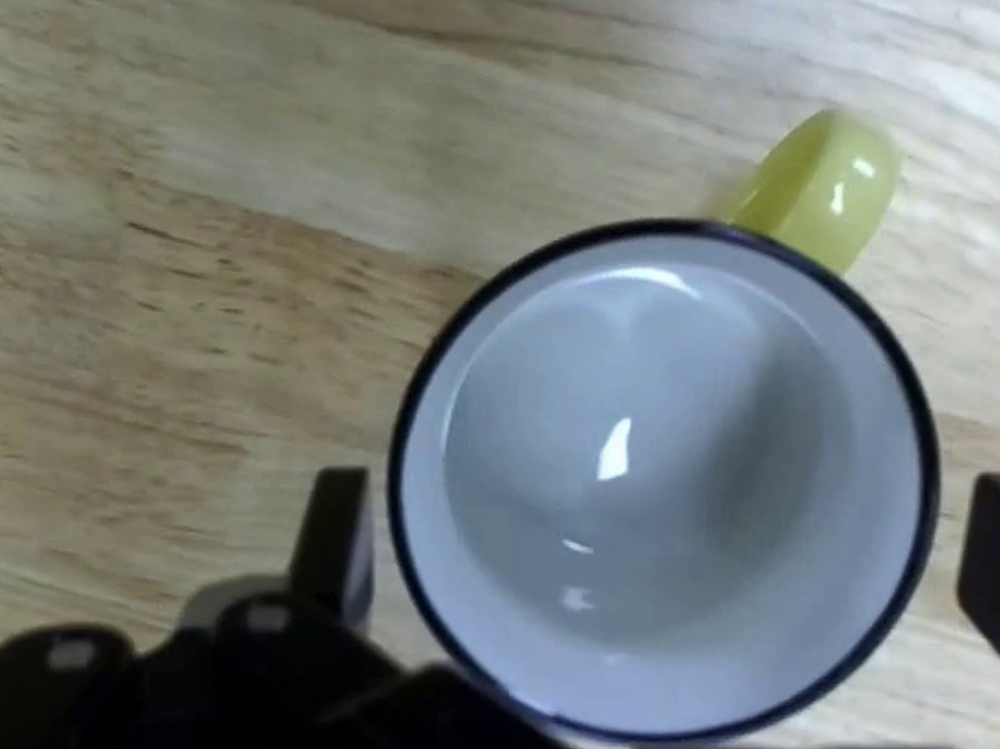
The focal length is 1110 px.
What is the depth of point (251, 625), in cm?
11.3
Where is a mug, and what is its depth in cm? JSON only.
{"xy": [665, 461], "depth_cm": 27.8}
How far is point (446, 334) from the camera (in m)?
0.193
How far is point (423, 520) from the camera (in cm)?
20.5
